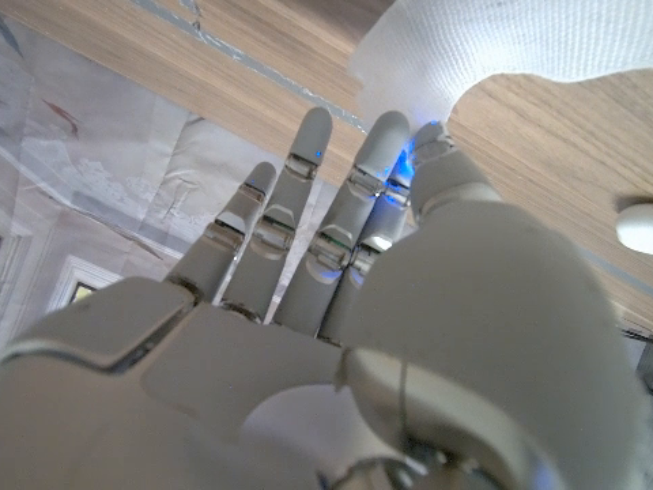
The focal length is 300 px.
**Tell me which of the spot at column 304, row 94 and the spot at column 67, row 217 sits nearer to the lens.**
spot at column 304, row 94

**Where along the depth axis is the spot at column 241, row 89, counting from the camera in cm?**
28.8

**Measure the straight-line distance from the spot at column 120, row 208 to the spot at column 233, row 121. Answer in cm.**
21.3

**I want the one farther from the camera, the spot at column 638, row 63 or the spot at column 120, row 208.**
spot at column 120, row 208

